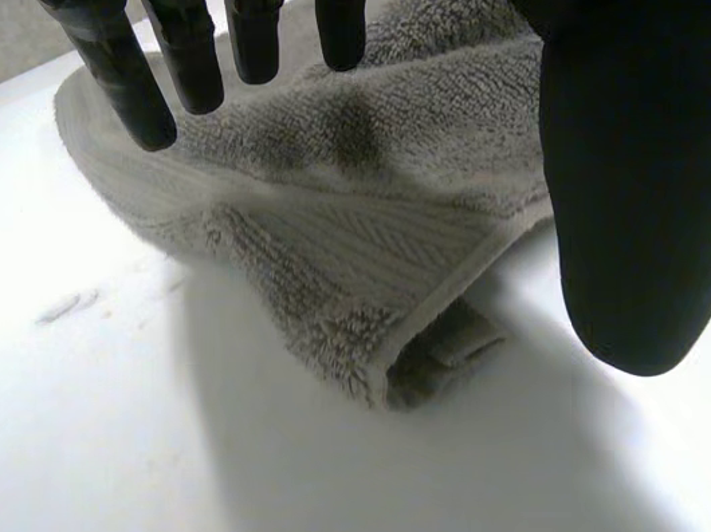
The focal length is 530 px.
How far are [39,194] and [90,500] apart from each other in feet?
0.772

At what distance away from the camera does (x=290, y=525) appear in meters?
0.123

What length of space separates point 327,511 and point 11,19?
0.720 metres

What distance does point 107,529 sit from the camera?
0.133m

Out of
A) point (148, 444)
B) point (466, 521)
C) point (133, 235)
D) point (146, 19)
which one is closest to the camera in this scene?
point (466, 521)

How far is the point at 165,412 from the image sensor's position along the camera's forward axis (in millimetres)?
156

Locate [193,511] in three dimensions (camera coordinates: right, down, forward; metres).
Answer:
(-0.040, 0.061, 0.130)

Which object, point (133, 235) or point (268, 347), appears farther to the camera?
point (133, 235)

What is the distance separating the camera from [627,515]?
11.0cm

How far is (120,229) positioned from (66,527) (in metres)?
0.144

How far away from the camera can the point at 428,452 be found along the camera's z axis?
0.420ft

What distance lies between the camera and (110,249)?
9.31 inches

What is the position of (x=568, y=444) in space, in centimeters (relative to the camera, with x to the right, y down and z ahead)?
(5.0, 4.2, 12.3)

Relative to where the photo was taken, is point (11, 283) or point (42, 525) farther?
point (11, 283)

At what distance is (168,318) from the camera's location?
18.7 centimetres

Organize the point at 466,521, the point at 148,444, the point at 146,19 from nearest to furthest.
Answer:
the point at 466,521 → the point at 148,444 → the point at 146,19

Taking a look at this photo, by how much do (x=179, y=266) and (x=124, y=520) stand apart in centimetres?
10.0

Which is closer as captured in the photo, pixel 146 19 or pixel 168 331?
pixel 168 331

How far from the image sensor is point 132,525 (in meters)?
0.132

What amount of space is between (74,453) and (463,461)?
112 mm

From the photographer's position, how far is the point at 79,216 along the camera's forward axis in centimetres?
27.3

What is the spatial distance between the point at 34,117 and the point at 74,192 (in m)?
0.219

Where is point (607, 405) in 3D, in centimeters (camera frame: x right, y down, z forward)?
(6.1, 3.4, 12.7)
